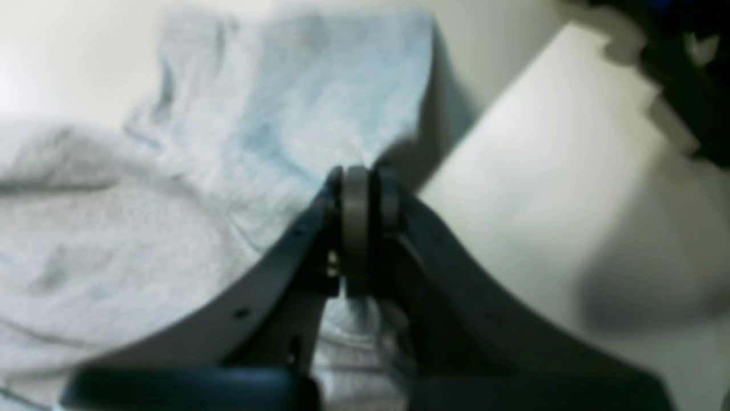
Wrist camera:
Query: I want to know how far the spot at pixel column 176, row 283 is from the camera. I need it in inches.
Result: It's about 6.7in away.
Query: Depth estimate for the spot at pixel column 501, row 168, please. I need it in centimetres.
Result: Somewhere near 18.9cm.
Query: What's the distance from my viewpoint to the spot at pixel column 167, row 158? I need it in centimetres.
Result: Roughly 17.1cm.
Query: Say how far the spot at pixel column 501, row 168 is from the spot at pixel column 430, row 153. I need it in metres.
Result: Somewhere around 0.043m.
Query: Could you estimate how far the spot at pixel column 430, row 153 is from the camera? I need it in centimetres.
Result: 19.1cm from the camera.
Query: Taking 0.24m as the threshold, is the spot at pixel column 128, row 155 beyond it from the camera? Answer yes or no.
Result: No
